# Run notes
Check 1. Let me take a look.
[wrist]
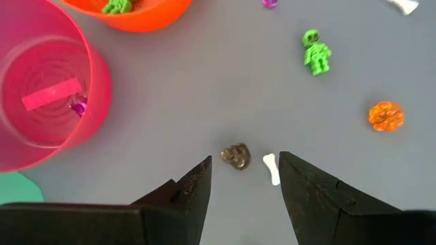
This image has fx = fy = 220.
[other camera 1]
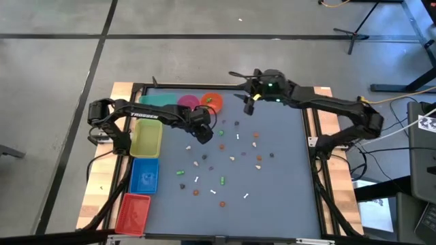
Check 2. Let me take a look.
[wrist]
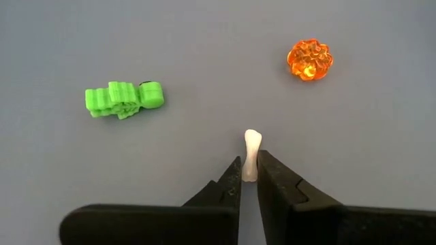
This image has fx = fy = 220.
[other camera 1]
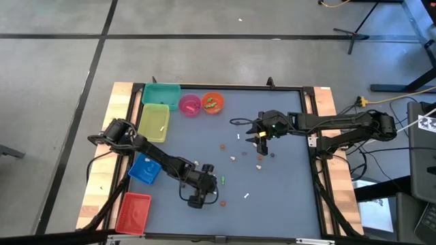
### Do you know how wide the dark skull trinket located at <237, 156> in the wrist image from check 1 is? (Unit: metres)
Roughly 0.019 m

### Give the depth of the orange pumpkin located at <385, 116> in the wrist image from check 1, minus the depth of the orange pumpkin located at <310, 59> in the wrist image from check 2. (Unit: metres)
0.055 m

